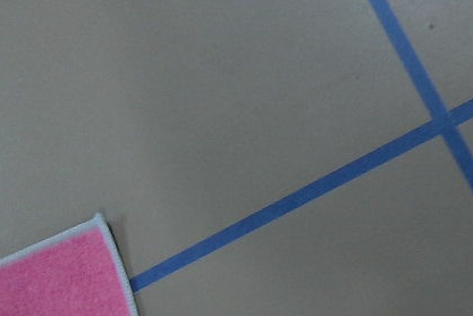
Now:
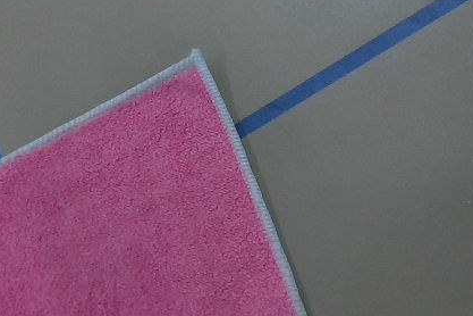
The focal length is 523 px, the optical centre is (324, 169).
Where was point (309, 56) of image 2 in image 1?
[190, 228]
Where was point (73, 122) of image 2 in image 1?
[6, 259]
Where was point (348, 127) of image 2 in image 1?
[217, 296]
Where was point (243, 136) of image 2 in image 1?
[136, 291]
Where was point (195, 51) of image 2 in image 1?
[99, 215]
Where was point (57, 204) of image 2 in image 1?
out of view
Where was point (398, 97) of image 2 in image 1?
[258, 275]
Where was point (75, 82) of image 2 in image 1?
[8, 223]
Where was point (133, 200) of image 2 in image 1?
out of view
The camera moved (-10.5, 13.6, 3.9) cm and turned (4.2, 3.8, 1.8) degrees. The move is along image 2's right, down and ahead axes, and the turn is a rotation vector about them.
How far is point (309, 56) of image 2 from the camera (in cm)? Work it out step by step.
Match in image 1: (190, 228)
Lens distortion: small
With the camera's turn undone = (190, 228) rotated by (-4.2, -3.8, -1.8) degrees = (153, 274)
Disparity in y = 274 − 56 = 218 px
Pixels from centre = 274 − 169 = 105 px
Depth = (focal length × move down − pixels from centre × move ahead) ÷ disparity = (523 × 13.6 − 105 × 3.9) ÷ 218 = (7112.8 − 409.5) ÷ 218 = 6703.3 ÷ 218 = 30.7 cm
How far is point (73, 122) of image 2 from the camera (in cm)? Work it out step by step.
Match in image 1: (6, 259)
Lens distortion: small
With the camera's turn undone = (6, 259) rotated by (-4.2, -3.8, -1.8) degrees = (-46, 315)
Disparity in y = 315 − 122 = 193 px
Pixels from centre = 315 − 169 = 146 px
Depth = (focal length × move down − pixels from centre × move ahead) ÷ disparity = (523 × 13.6 − 146 × 3.9) ÷ 193 = (7112.8 − 569.4) ÷ 193 = 6543.4 ÷ 193 = 33.9 cm
